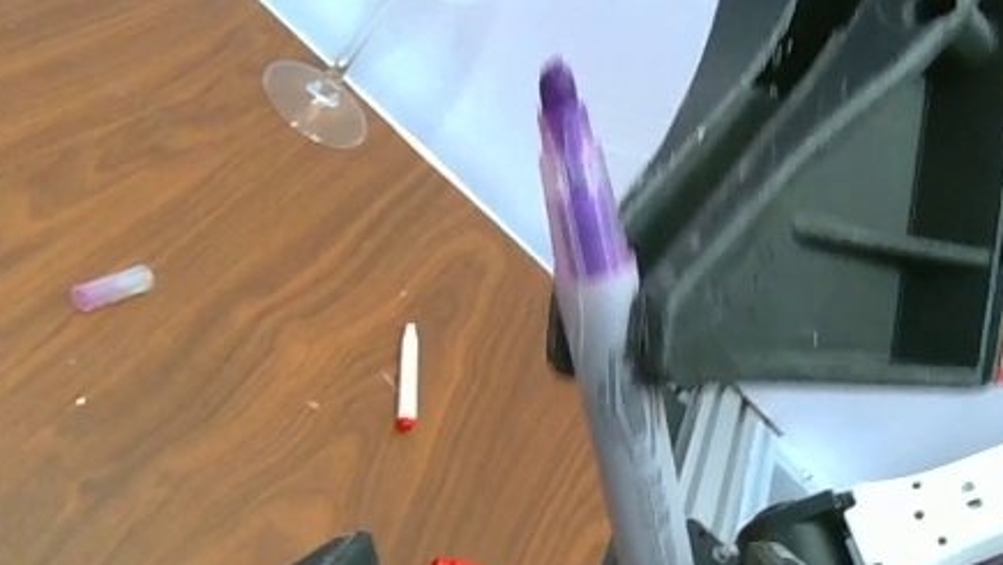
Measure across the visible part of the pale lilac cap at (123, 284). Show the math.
Physical size ≈ 4.2 cm
Edges: (72, 302), (153, 275)
Apparent size = √((153 - 72)² + (302 - 275)²) = 85 px
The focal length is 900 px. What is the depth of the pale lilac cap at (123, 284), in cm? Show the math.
Depth = focal length · physical size / apparent size = 900 · 4.2 / 85 = 44.5 cm
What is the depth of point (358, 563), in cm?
13.7
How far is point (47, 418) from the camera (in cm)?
39.3
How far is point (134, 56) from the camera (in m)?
0.55
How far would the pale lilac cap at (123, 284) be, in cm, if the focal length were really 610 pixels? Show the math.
Depth = focal length · physical size / apparent size = 610 · 4.2 / 85 = 30.1 cm
